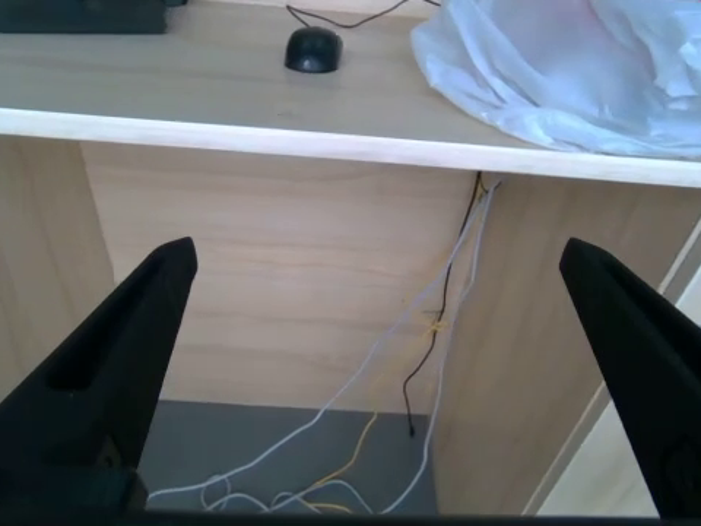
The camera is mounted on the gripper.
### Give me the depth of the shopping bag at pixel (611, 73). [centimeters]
Around 29.3 cm.

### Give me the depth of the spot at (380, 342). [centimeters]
Around 102.3 cm.

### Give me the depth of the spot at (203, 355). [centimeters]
Around 107.3 cm.

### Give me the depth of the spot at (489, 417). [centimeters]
Around 76.8 cm.

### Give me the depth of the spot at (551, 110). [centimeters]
Around 31.5 cm.

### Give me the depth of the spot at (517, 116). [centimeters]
Around 31.9 cm.

